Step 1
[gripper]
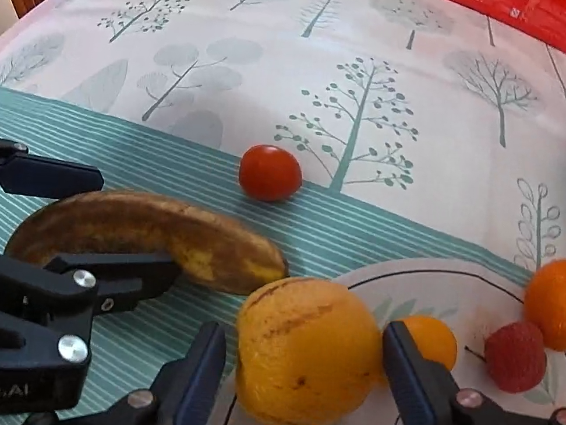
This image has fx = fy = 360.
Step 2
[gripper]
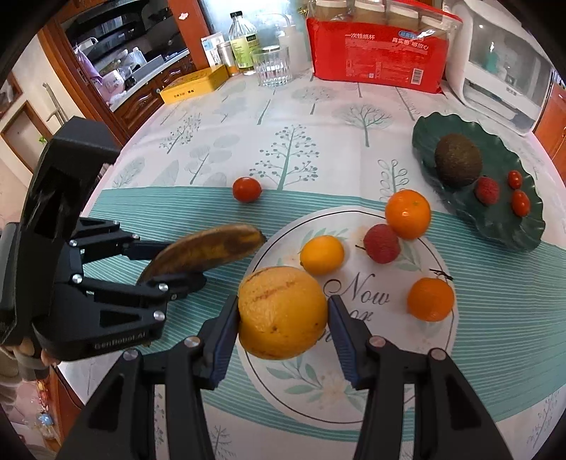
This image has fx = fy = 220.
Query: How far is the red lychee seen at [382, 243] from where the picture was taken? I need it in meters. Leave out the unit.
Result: 0.161
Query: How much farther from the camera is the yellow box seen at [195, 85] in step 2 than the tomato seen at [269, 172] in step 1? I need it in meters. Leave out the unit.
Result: 0.247
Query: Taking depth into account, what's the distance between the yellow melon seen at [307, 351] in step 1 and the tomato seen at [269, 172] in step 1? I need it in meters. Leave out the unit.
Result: 0.091
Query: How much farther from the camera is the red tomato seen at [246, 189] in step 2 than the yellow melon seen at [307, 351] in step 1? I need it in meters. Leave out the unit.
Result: 0.119
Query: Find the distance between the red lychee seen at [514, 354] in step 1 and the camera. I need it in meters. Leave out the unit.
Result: 0.127
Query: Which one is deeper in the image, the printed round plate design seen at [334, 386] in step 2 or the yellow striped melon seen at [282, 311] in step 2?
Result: printed round plate design
